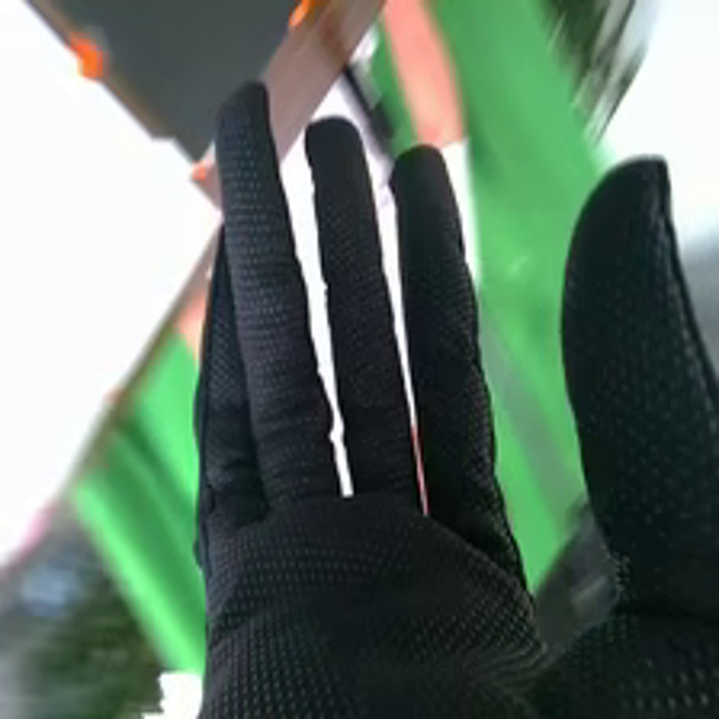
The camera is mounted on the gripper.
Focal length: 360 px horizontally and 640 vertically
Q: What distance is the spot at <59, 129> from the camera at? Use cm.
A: 18.6cm
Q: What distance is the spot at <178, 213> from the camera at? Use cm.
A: 30.2cm
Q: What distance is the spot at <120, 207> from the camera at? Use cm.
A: 24.7cm
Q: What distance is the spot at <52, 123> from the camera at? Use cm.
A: 18.2cm
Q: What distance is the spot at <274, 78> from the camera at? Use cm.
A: 30.9cm
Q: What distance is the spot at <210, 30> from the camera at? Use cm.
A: 23.2cm
